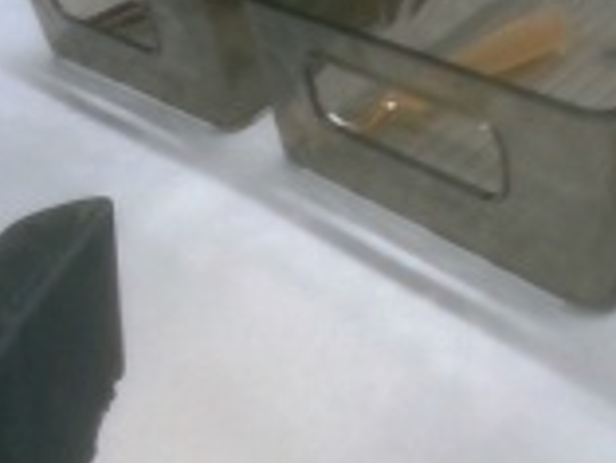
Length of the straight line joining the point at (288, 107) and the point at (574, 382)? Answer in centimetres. 14.4 centimetres
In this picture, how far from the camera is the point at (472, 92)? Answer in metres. 0.235 metres
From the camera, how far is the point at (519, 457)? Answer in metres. 0.231 metres
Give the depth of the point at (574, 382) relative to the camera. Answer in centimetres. 24.5 centimetres
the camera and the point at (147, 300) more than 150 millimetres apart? yes
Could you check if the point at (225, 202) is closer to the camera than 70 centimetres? yes
